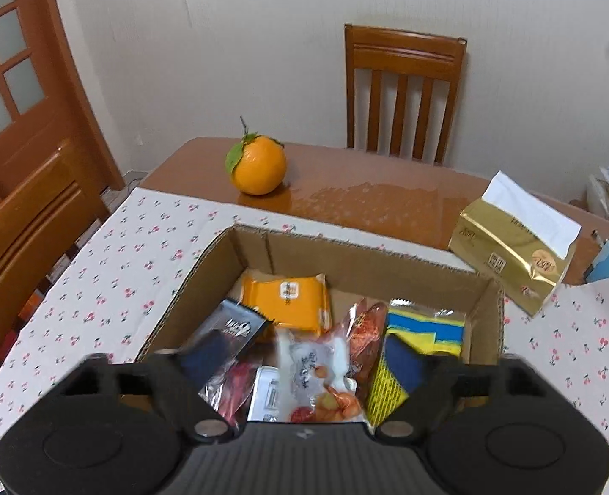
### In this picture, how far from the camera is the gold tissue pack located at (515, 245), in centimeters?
26.8 centimeters

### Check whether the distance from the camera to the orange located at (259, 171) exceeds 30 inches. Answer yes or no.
no

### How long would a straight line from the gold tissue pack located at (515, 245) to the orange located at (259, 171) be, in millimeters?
316 millimeters

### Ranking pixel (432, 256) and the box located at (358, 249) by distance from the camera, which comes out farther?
pixel (432, 256)

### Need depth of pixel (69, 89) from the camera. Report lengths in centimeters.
127.1 centimeters

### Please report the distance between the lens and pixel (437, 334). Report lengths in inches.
9.3 inches

